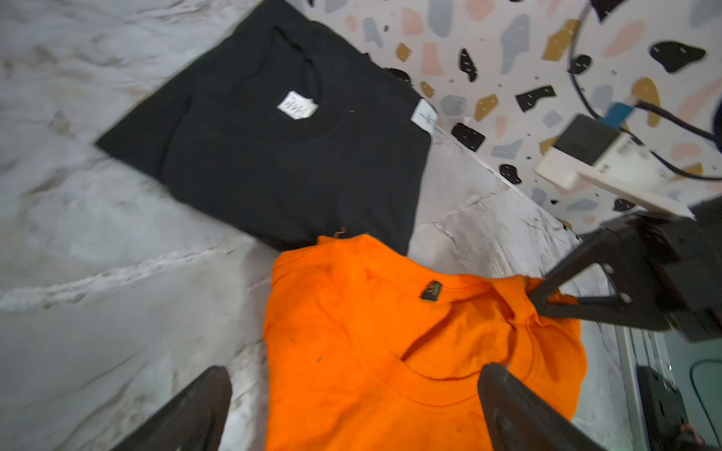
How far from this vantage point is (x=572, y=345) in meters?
0.20

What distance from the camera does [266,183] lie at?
0.627 feet

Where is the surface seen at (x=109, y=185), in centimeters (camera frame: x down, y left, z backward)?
(-2.9, 16.3, -16.6)

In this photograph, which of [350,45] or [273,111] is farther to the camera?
[350,45]

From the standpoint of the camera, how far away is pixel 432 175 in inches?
12.01

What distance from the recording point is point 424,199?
0.28 meters

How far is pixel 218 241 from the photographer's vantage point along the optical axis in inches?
7.10

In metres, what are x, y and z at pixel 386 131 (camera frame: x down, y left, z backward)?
(-0.102, -0.032, -0.272)

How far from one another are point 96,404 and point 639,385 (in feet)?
1.67

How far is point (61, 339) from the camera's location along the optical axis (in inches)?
5.19

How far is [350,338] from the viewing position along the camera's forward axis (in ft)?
0.54

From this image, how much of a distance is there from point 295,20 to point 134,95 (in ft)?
0.60

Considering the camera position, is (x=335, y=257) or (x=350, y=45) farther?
(x=350, y=45)

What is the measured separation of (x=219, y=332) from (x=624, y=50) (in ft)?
1.53

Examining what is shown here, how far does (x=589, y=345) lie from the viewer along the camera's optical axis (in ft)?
0.99

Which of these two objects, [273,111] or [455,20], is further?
[455,20]

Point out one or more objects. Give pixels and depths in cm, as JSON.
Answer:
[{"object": "neck labels", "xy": [296, 105], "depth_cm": 24.2}]

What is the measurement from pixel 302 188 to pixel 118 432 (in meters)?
0.17
